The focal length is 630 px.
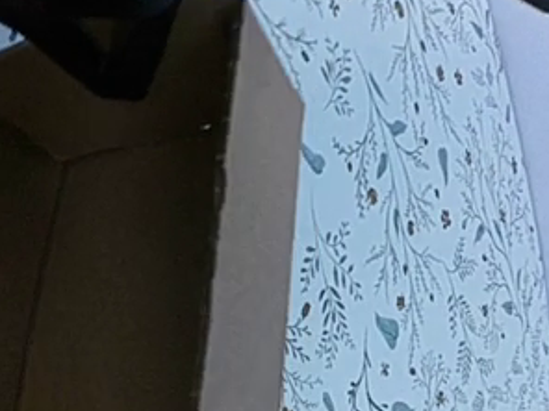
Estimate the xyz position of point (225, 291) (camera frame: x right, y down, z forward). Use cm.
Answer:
(-1.0, 1.7, 12.3)

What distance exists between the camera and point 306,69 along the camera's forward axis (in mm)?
375

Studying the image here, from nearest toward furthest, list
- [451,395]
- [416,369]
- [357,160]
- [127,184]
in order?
[127,184] → [357,160] → [416,369] → [451,395]

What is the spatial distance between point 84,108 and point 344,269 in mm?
232

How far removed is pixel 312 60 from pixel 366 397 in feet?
0.702

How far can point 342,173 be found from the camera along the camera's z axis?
1.283ft

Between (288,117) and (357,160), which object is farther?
(357,160)

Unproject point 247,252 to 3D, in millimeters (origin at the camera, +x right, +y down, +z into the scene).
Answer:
(-6, 10, 133)

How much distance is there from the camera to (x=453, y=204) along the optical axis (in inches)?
20.16

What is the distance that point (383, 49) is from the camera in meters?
0.448

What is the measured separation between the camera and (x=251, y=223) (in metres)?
0.135

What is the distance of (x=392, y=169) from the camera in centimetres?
43.9

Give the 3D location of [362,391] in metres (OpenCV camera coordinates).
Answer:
(0.054, 0.117, 0.384)

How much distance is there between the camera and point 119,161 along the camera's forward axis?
0.639ft

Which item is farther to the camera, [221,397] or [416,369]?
[416,369]

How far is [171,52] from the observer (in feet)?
0.500

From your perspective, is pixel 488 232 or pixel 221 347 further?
pixel 488 232

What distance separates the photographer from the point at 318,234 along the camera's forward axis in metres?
0.365

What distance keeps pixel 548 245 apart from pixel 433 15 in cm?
31.6

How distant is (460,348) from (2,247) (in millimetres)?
399

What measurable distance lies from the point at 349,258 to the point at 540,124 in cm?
38.3

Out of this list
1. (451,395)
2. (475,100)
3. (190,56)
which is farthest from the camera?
(475,100)

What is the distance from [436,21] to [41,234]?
431 mm
